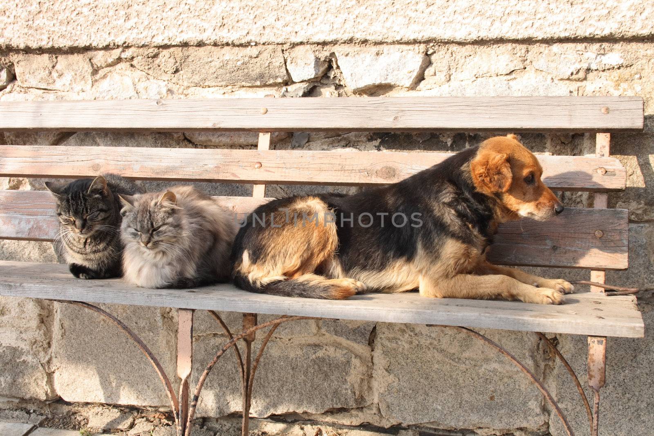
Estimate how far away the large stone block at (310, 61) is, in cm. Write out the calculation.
Opposite edges: (286, 63), (329, 63)
True size ≈ 27.4 cm
Size in pixels = 329 - 286 = 43 px
Focal length ≈ 490 px
Depth = focal length * true size / size in pixels = 490 * 27.4 / 43 = 312.2 cm
